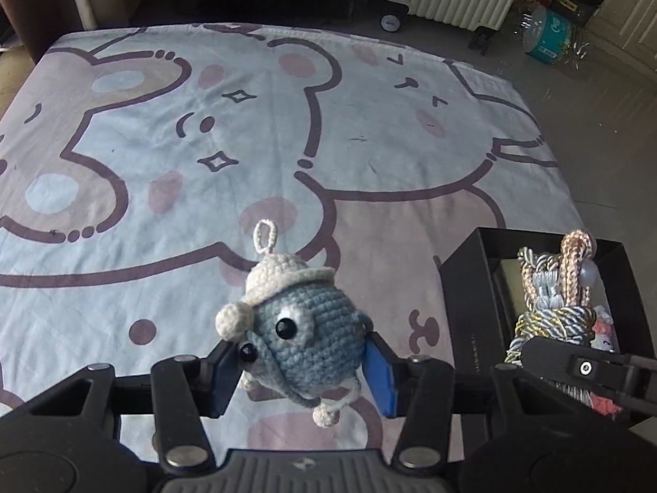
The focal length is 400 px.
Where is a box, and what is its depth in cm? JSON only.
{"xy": [468, 298], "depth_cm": 27.7}
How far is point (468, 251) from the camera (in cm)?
28.2
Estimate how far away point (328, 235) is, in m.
0.330
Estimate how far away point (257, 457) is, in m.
0.060
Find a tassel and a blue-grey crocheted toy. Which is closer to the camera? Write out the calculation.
Tassel: at (553, 319), depth: about 16.4 cm
Blue-grey crocheted toy: at (304, 324), depth: about 13.1 cm
Compare the depths: 13.1 < 16.4
Closer to the camera: blue-grey crocheted toy
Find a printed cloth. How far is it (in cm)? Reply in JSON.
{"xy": [157, 192], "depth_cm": 32.4}
